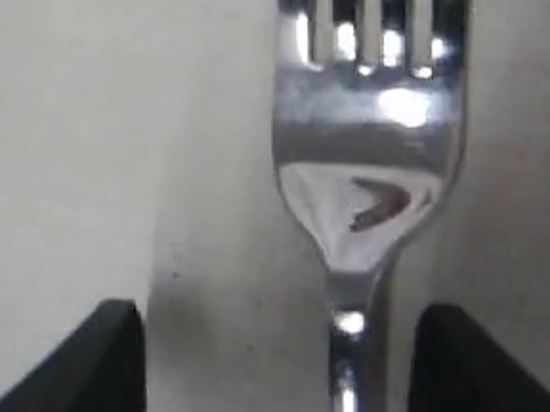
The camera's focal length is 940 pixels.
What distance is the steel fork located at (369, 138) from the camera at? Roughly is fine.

0.13 m

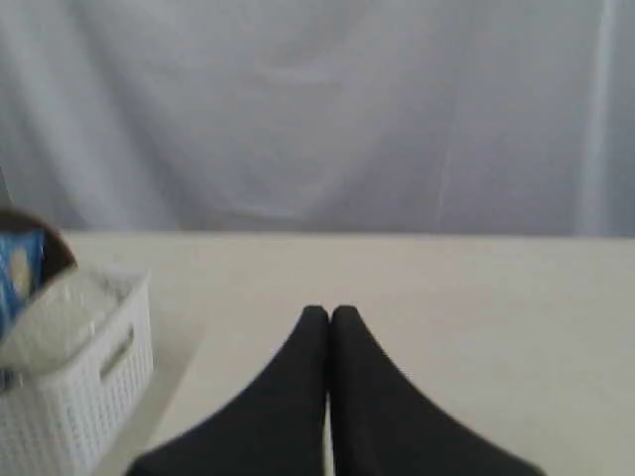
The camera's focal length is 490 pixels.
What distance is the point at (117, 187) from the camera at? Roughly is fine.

0.78 m

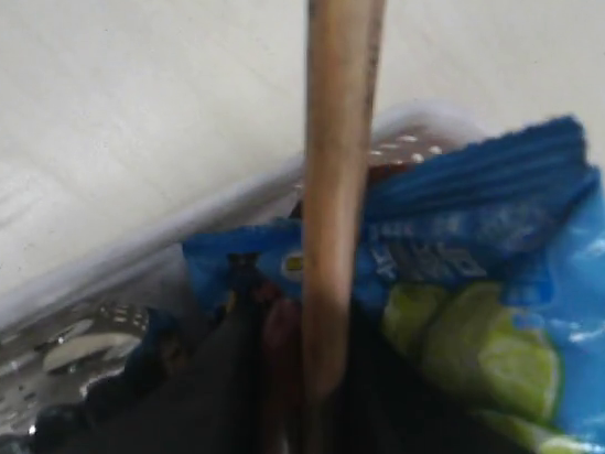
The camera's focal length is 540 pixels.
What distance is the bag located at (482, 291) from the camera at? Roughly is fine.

0.08 m

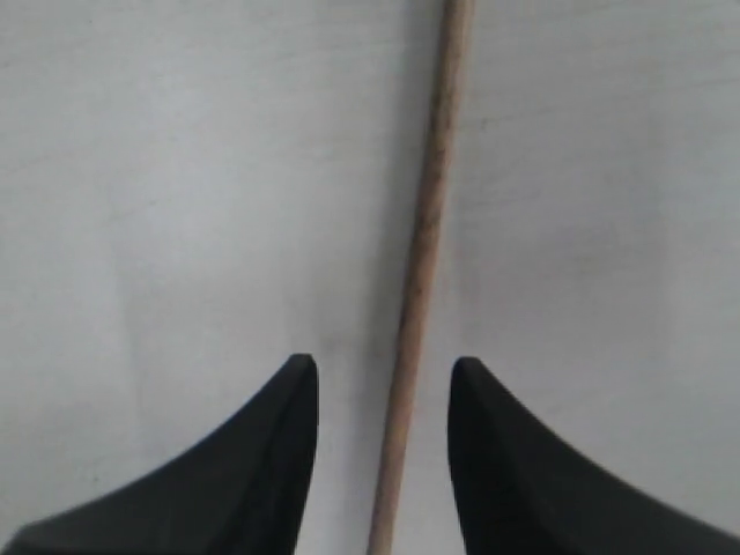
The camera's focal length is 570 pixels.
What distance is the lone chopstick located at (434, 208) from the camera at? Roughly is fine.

0.14 m

